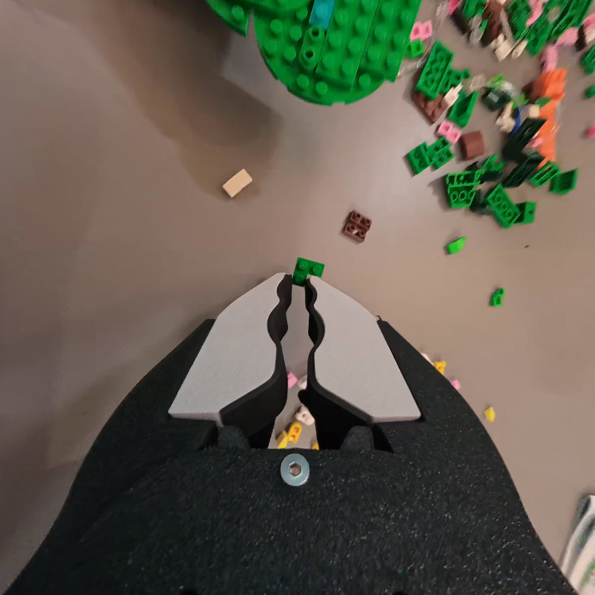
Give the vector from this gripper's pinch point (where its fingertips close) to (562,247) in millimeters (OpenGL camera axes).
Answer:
(233, 34, -76)

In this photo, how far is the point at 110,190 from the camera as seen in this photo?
0.140 meters

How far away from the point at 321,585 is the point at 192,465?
0.029 meters

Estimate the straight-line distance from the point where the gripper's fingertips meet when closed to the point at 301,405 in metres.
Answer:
0.096

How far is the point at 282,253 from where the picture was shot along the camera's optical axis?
16.6 centimetres

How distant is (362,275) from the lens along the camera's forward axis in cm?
18.1

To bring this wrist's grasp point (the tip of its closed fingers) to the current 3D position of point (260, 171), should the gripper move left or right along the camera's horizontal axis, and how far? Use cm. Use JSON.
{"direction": "left", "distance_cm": 2.4}

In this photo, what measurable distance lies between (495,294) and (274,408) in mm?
219

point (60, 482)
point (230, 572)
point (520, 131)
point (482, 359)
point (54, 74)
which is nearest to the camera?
point (230, 572)

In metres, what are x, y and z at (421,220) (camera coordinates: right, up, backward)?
(0.093, 0.057, -0.186)

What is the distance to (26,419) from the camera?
143 millimetres

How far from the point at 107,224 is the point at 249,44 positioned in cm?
13.4

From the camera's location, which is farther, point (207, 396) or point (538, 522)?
point (538, 522)

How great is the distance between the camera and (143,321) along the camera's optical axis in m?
0.152

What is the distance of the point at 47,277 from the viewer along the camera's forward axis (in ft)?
0.453

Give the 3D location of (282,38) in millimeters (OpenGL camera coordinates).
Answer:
(-6, 103, -100)

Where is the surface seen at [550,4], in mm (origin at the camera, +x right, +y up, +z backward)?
(188, 217, -185)

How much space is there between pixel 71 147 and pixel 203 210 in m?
0.072

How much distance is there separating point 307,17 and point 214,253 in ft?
0.380

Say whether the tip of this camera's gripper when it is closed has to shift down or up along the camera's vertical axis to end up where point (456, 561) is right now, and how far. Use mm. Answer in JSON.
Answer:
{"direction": "down", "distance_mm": 51}

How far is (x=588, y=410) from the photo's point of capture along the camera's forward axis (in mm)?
251

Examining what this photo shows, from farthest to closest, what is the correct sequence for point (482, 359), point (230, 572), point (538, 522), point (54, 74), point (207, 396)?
point (538, 522)
point (482, 359)
point (54, 74)
point (207, 396)
point (230, 572)

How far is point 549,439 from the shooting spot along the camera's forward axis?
0.798ft

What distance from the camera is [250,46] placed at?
0.148 m

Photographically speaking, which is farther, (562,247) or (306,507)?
(562,247)

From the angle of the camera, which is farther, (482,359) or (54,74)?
(482,359)

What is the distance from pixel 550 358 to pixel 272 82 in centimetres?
32.3
